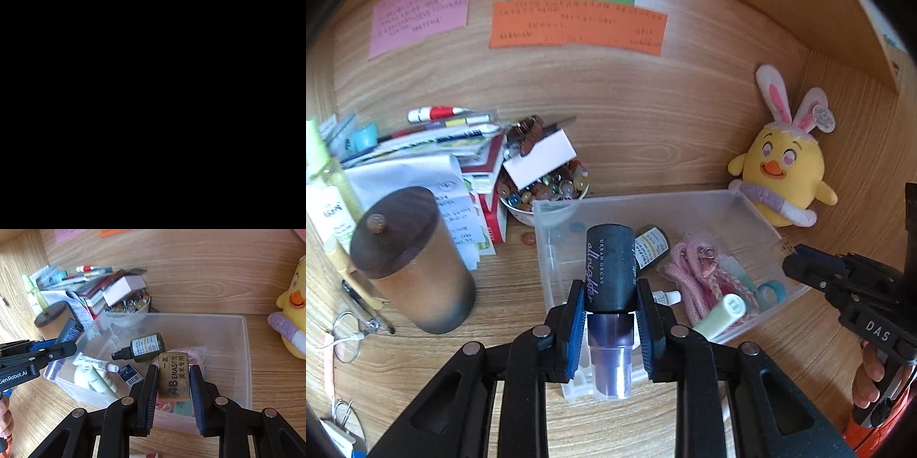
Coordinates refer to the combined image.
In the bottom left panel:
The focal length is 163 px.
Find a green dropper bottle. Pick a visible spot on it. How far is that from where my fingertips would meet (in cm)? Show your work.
Where the fingertips would meet: pixel (173, 375), depth ≈ 12.9 cm
Green dropper bottle: pixel (146, 348), depth ≈ 25.4 cm
Ahead = object depth − fingertip depth = 25.4 − 12.9 = 12.5 cm
Right of the fingertips ≈ -4.1 cm
Down from the fingertips ≈ -0.9 cm
Total distance = √(ahead² + right² + down²) = √(12.5² + (-4.1)² + (-0.9)²) = 13.2 cm
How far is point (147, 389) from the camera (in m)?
0.09
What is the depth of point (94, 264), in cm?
37.0
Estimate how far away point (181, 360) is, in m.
0.12
